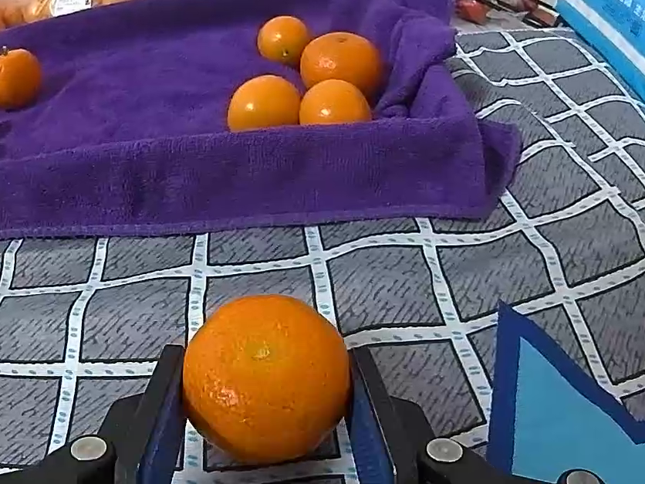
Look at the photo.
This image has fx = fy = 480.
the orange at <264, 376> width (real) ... 1.5 in.
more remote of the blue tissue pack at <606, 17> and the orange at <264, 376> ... The blue tissue pack.
